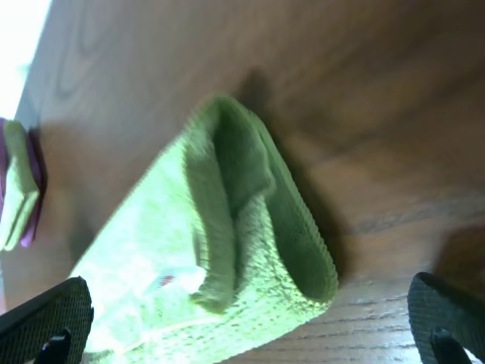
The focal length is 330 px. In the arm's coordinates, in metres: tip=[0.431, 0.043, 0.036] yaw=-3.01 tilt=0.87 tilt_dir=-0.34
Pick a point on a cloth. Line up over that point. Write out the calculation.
Cloth: at (237, 213)
Going straight down, the gripper lands at: (312, 272)
Gap right in the image ~ -0.031 m
Gap up in the image ~ 0.017 m
Image right, in the arm's axes = (cos(yaw), sin(yaw)) = (cos(-3.01), sin(-3.01)) = (-0.991, -0.131)
Image up, in the arm's axes = (-sin(yaw), cos(yaw)) = (0.131, -0.991)
Move = gap right * image right + gap up * image up = -0.031 * (-0.991, -0.131) + 0.017 * (0.131, -0.991) = (0.033, -0.013) m
Goal = tip + move = (0.431, 0.043) + (0.033, -0.013) = (0.464, 0.030) m
Distance to move = sqrt(0.033**2 + (-0.013)**2) = 0.035 m
Lined up before the move (within 0.02 m)? 0.035 >= 0.02, so no
